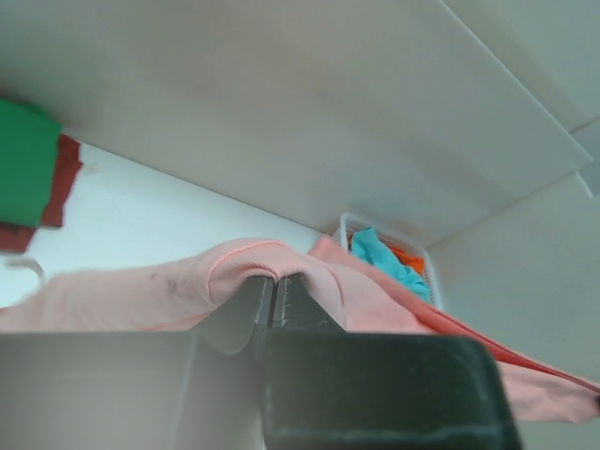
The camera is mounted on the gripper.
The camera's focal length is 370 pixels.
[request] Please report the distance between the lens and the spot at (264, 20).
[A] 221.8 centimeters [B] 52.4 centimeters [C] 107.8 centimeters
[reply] B
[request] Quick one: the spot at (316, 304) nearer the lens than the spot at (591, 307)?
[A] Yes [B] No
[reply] A
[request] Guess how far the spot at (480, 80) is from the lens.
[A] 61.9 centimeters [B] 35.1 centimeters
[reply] A
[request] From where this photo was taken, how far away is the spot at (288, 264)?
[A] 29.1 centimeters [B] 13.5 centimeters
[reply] B
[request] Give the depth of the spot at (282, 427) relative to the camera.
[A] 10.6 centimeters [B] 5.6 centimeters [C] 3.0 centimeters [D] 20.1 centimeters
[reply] C
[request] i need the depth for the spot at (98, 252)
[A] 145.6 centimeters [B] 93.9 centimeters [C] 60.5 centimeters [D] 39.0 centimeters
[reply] C
